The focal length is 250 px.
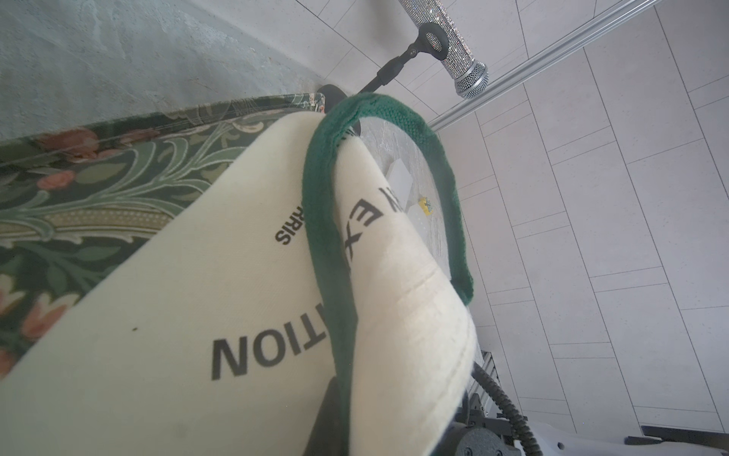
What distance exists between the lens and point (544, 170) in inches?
28.17

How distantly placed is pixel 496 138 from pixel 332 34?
588 mm

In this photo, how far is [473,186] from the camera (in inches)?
33.39

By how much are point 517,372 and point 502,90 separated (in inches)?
32.68

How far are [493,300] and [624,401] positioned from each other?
36.7cm

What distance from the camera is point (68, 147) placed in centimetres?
18.8

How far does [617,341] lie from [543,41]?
734 millimetres

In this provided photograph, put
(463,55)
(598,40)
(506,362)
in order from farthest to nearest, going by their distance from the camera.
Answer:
(506,362) > (598,40) > (463,55)

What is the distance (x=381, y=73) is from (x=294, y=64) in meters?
0.16

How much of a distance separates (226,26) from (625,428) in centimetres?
121.0

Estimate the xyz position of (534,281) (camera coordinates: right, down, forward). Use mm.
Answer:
(544, 120, 764)

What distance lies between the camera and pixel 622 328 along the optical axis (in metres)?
0.65

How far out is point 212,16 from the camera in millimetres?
349

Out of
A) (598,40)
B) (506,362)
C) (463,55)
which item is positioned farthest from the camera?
(506,362)

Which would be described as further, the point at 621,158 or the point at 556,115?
the point at 556,115

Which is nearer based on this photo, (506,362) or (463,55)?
(463,55)

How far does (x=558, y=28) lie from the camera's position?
58.8 cm

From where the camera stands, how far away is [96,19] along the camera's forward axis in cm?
24.5

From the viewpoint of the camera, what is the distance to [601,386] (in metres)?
0.69

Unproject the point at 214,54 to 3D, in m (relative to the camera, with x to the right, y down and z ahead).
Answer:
(-0.184, -0.227, 0.334)

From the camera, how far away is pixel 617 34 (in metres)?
0.59

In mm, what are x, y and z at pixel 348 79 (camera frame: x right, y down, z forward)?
(-13, -328, 557)

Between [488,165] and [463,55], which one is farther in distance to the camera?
[488,165]
